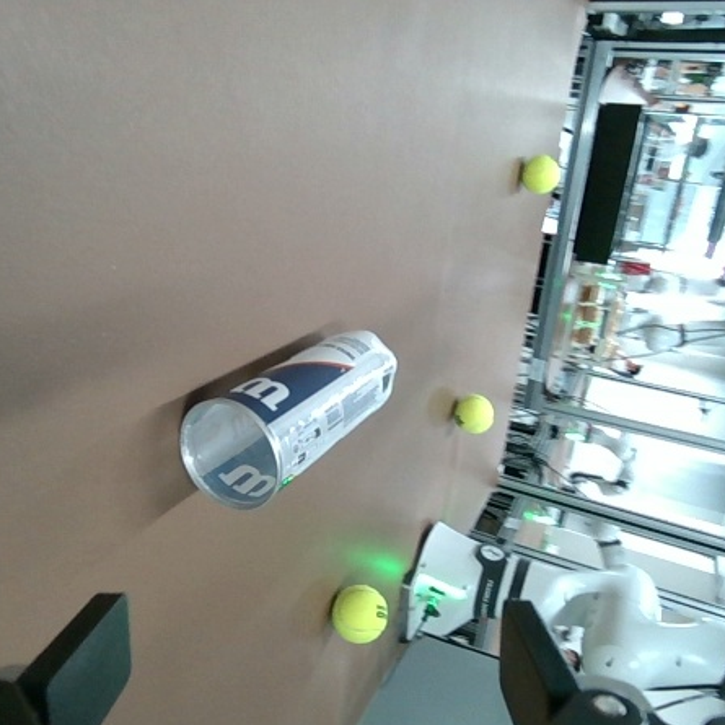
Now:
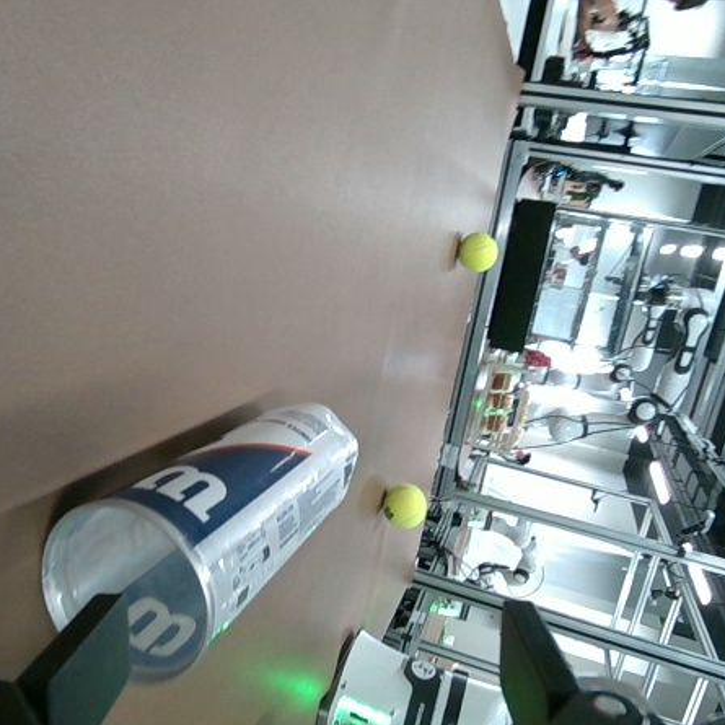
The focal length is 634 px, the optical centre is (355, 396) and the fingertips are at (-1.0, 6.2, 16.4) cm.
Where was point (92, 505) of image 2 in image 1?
[207, 403]
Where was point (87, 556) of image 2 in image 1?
[206, 435]
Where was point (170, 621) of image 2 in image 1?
[260, 478]
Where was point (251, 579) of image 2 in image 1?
[307, 448]
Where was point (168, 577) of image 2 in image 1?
[258, 452]
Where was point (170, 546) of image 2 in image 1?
[258, 431]
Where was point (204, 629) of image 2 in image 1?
[277, 481]
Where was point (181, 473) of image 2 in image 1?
[260, 382]
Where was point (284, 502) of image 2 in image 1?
[330, 400]
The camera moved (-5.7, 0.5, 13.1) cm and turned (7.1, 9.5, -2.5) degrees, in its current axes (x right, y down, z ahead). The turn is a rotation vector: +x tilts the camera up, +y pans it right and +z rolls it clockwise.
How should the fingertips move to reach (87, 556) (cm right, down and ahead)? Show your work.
In image 1: (206, 435)
Lens distortion: small
Corrected for the turn = (206, 435) rotated by (-7.1, -9.5, 2.5) degrees = (83, 510)
Disparity in y = 510 - 556 = -46 px
Pixels from centre = 510 - 396 = 114 px
Depth = (focal length × move down - pixels from centre × move ahead) / disparity = (634 × 0.5 - 114 × 13.1) / (-46) = (317 - 1493.4) / (-46) = -1176.4 / (-46) = 25.6 cm
Right of the camera = (x - centre x) × depth / focal length = (87 - 355) × 25.6 / 634 = -10.8 cm
Down from the camera = (y - centre y) × depth / focal length = (556 - 396) × 25.6 / 634 = 6.5 cm
From the fingertips = (right, down, depth) - fingertips = (-10.8, 6.5, 25.6) - (-1.0, 6.2, 16.4) = (-9.8, 0.3, 9.2) cm
Between the fingers? no
